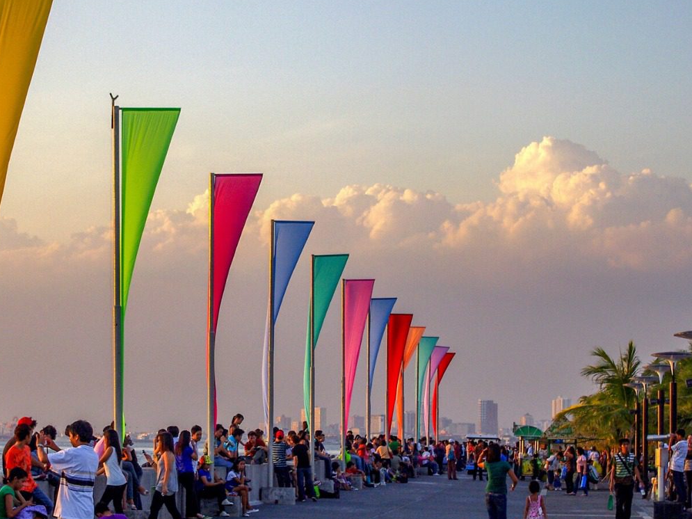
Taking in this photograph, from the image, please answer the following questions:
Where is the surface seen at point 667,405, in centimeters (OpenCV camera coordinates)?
(1587, 721, 6919)

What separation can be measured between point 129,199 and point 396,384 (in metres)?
37.8

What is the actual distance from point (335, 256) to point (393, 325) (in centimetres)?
1751

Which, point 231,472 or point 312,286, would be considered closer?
point 231,472

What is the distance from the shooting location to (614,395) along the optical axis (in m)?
71.1

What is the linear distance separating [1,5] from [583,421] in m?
64.5

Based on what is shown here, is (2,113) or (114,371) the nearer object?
(2,113)

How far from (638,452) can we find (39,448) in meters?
36.8

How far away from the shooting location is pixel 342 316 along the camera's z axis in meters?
44.6

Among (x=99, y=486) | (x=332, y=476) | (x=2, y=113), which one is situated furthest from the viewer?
(x=332, y=476)

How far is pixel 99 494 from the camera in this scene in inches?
785

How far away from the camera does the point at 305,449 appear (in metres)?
34.2

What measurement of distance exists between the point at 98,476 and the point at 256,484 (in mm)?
11232

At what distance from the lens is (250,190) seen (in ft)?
92.0

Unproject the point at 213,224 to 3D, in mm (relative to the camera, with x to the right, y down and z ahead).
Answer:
(-2672, -710, 27978)

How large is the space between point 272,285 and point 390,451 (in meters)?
21.2

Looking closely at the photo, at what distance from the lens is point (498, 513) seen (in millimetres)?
21097

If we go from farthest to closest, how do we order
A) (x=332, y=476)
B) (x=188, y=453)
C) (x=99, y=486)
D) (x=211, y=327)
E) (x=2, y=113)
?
(x=332, y=476)
(x=211, y=327)
(x=188, y=453)
(x=99, y=486)
(x=2, y=113)

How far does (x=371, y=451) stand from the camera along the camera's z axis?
4916 centimetres

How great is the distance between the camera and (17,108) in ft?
53.9

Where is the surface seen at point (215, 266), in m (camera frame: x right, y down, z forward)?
(-2.63, 0.13, 27.84)

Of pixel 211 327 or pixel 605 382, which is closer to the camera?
pixel 211 327

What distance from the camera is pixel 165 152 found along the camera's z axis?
73.8 ft
